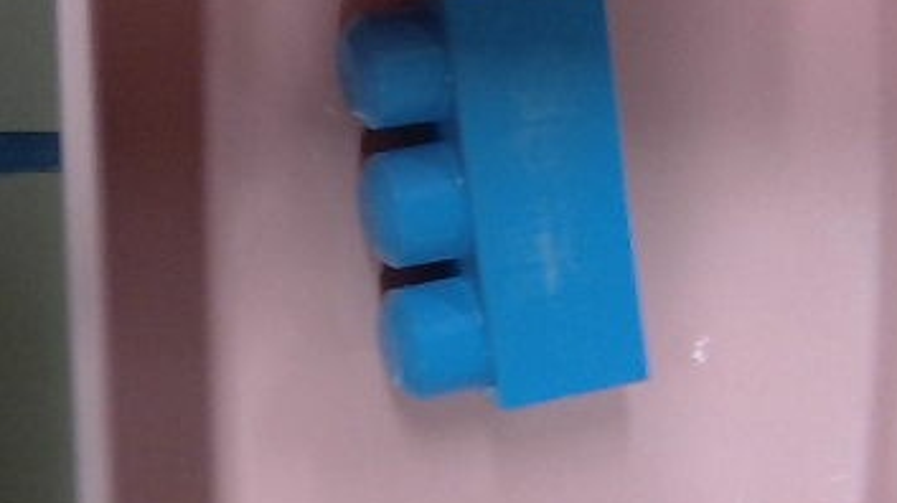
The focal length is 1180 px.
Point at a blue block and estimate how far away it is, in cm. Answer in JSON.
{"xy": [512, 191], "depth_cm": 25.9}
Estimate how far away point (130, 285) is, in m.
0.27
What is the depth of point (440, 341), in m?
0.26
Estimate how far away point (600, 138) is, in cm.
26.4
